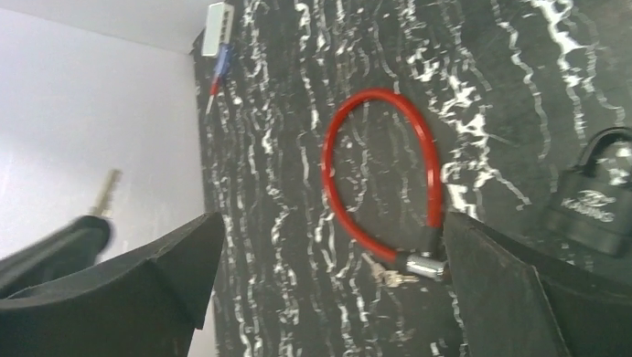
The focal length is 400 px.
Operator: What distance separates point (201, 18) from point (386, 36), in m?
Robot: 0.550
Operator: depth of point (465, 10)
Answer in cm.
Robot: 38.0
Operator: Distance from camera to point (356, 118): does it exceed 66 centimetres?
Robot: no
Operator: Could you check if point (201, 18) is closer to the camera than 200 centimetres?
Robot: yes
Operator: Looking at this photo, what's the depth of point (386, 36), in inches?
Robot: 18.2
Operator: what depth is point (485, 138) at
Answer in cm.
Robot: 36.0
